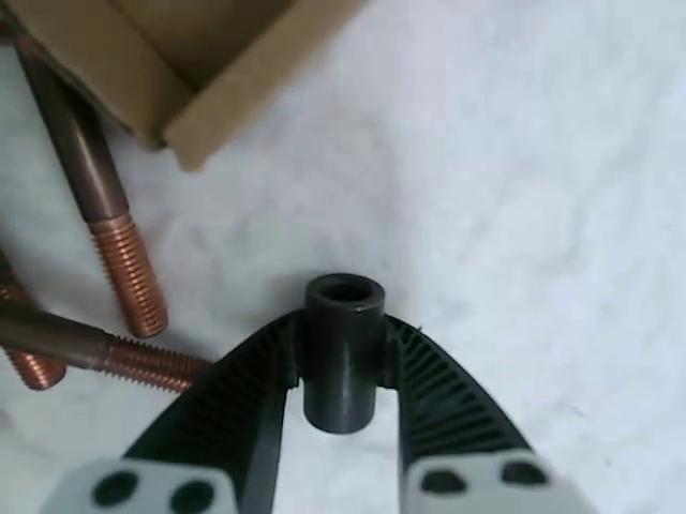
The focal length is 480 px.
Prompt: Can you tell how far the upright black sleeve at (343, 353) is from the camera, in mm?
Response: Depth: 111 mm.

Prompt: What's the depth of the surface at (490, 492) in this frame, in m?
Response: Roughly 0.073 m from the viewpoint.

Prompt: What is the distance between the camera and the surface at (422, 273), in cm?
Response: That's 11.9 cm.

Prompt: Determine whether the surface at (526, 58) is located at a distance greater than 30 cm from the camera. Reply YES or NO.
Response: NO

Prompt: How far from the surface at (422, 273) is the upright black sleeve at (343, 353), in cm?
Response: Around 2.8 cm.

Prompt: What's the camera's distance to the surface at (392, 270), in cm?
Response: The camera is 11.8 cm from the surface at (392, 270).

